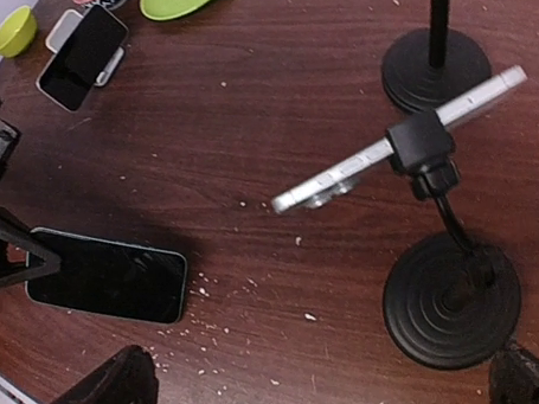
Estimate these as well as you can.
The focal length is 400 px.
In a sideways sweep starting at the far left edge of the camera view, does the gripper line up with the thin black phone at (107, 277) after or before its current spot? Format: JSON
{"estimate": "before"}
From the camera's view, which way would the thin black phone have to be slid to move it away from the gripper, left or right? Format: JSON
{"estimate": "left"}
